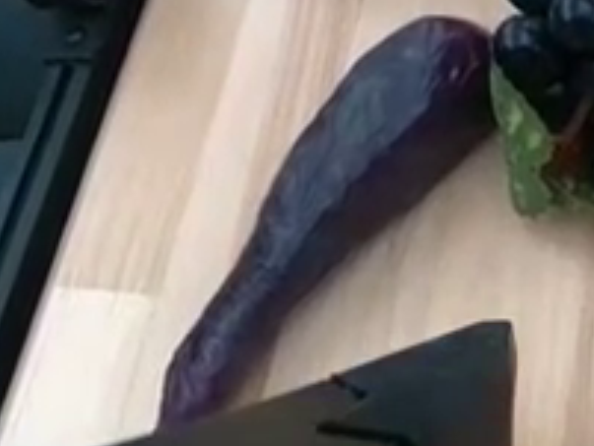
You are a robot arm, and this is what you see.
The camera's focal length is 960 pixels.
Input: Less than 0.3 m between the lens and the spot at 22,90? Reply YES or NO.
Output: NO
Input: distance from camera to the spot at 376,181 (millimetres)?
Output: 279 mm
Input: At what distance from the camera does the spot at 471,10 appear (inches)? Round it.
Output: 13 in
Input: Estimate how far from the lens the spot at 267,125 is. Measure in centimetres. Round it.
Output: 33 cm
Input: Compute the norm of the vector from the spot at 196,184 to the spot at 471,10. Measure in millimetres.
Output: 110 mm
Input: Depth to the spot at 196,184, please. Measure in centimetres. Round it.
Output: 34 cm
